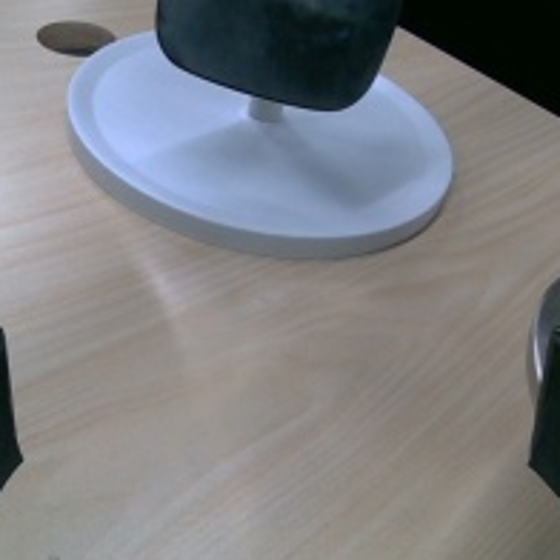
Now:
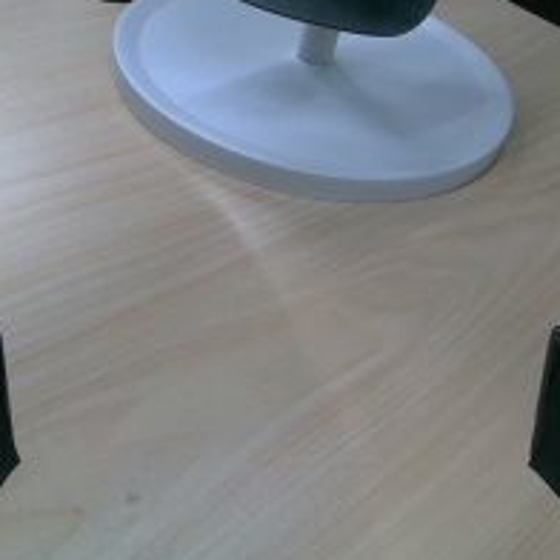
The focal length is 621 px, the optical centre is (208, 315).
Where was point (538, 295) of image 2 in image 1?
[466, 353]
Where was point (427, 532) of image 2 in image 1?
out of view
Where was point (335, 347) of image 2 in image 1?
[265, 405]
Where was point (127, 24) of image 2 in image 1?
[81, 81]
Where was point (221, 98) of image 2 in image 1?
[170, 155]
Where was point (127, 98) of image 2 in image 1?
[79, 153]
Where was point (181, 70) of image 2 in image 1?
[133, 126]
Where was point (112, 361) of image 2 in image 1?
[44, 419]
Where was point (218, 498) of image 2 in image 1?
[138, 558]
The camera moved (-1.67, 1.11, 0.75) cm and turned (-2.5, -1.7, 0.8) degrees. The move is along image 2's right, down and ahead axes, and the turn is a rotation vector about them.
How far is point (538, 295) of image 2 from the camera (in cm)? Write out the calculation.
Match in image 1: (466, 353)
Lens distortion: small
Without the rotation = (466, 353) rotated by (2.5, 1.7, -0.8) degrees = (488, 322)
Parallax in x = 488 - 538 = -50 px
Pixels from centre = 488 - 208 = 280 px
Depth = (focal length * move right - pixels from centre * move ahead) / parallax = (621 * (-1.67) - 280 * 0.75) / (-50) = (-1037.07 - 210) / (-50) = -1247.07 / (-50) = 24.9 cm
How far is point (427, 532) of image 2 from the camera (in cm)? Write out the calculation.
Match in image 1: out of view, so can't triangulate
Estimated depth: about 17.2 cm
